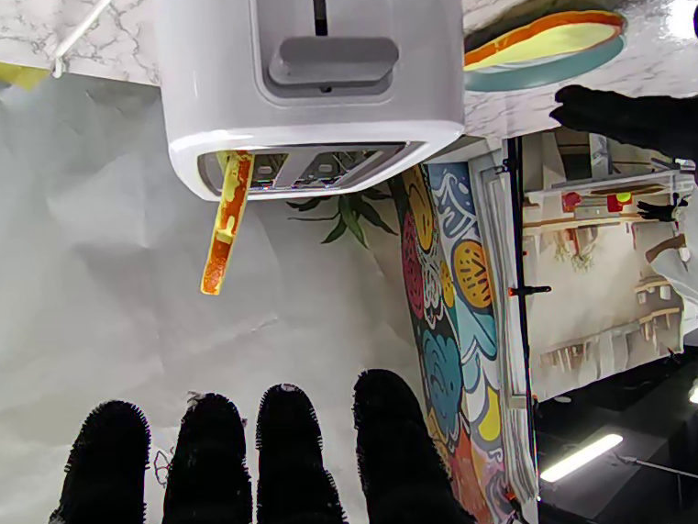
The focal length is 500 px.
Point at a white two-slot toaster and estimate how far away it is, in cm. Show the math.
Location: (302, 29)
Edges: (159, 66), (462, 55)
Size in the image = √((462 − 159)² + (66 − 55)²) = 303 px
Real size ≈ 12.4 cm
Distance from the camera = focal length × real size / size in the image = 500 × 12.4 / 303 = 20.5 cm
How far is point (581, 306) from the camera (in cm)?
296.7
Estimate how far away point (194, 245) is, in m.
0.940
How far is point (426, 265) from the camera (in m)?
1.270
